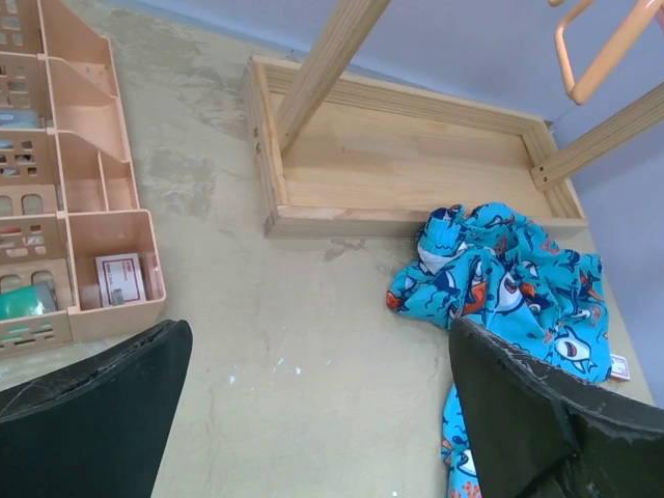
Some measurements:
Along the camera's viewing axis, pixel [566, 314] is 64.5 centimetres out.
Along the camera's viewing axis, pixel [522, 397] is 9.0 centimetres out.
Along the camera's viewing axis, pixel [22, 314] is 36.6 centimetres out.
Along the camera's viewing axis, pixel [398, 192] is 64.7 centimetres out.
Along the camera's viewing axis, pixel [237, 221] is 51.9 centimetres out.
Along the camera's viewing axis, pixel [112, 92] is 48.4 centimetres out.
